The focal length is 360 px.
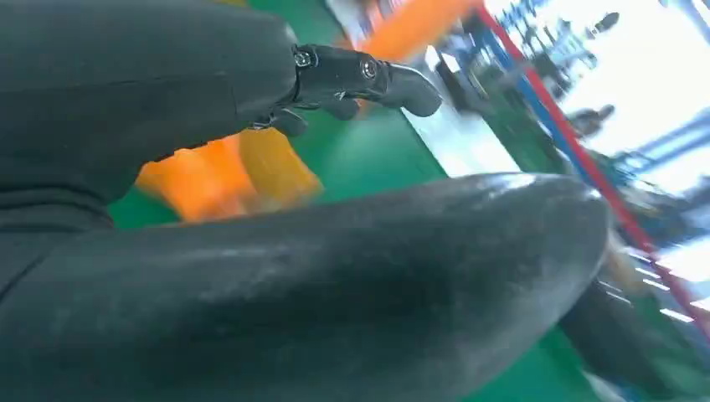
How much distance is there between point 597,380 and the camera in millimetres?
646

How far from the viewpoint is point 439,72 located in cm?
98.9

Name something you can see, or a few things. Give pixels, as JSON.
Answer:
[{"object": "blurred bottle", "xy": [209, 176]}]
